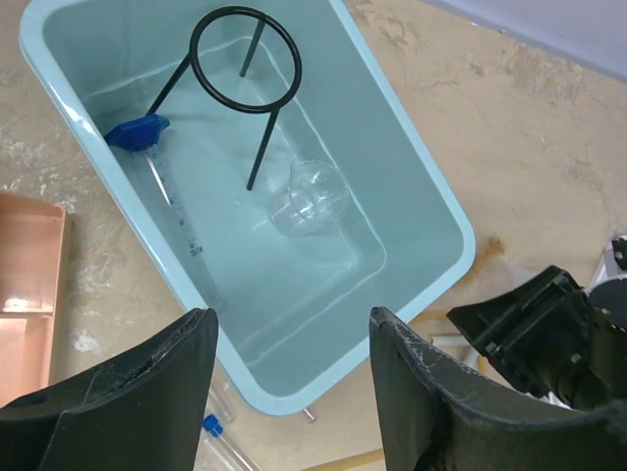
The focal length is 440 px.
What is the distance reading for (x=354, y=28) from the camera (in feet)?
1.089

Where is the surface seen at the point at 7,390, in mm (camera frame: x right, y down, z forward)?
(-220, 112, 310)

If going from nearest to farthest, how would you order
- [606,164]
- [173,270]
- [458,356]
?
[173,270]
[458,356]
[606,164]

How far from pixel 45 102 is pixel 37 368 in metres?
0.221

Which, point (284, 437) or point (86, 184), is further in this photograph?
point (284, 437)

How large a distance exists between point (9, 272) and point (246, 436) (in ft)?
0.786

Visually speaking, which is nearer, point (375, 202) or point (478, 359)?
point (375, 202)

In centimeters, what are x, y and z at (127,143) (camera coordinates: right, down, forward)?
(-15.3, -7.6, 36.0)

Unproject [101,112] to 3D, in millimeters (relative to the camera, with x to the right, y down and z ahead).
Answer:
(-176, -101, 362)

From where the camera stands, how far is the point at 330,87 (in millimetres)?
374

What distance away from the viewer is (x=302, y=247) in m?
0.440

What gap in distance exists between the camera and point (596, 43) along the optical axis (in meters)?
0.655

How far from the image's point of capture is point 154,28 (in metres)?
0.319

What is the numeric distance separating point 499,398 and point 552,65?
0.706 meters

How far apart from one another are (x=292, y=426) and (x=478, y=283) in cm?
27.3

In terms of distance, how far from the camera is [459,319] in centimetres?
43.5

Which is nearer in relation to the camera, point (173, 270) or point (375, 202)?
point (173, 270)

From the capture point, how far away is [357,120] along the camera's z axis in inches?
14.46

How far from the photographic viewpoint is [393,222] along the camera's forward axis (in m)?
0.396

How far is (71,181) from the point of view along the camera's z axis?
372 mm

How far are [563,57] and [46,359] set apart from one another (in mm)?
755

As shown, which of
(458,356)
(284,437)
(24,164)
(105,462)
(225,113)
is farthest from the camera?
(458,356)

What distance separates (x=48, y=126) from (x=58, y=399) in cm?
37.2
